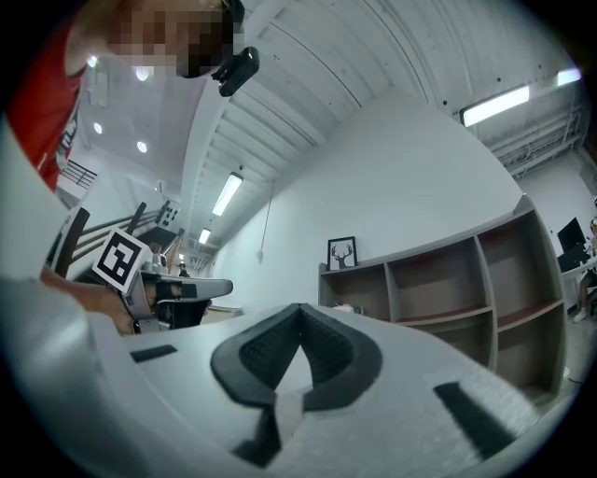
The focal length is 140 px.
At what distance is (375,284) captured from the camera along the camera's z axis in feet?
1.844

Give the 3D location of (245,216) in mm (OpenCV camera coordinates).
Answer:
(-1069, -399, 2701)

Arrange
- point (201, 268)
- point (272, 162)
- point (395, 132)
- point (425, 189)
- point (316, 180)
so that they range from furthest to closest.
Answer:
point (201, 268) > point (272, 162) > point (316, 180) > point (395, 132) > point (425, 189)

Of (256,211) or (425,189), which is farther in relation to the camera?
(256,211)

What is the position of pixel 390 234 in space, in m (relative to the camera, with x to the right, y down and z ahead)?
(0.430, -0.006, 0.598)

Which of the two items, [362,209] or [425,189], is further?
[362,209]

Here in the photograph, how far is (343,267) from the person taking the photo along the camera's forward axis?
26.19 inches

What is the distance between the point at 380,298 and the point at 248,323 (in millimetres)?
623

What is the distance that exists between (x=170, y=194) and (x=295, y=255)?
4.703 meters

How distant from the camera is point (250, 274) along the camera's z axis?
5.243 ft

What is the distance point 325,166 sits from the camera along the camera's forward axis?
123.7 cm

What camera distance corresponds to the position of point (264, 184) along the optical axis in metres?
2.310

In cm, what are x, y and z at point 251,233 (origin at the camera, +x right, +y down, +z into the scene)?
(-72.6, -3.3, 207.3)

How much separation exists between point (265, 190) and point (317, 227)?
1.673 meters

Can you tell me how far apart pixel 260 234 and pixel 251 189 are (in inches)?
43.85

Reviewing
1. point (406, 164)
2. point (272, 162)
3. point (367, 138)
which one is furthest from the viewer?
point (272, 162)

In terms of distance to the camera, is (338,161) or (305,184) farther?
(305,184)

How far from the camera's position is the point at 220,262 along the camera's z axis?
3154mm

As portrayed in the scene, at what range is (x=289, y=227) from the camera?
131.3 cm

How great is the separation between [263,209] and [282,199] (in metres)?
0.501

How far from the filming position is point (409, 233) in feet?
1.733

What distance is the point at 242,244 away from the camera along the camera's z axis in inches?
88.56

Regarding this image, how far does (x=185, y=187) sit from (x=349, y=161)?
2.679 meters
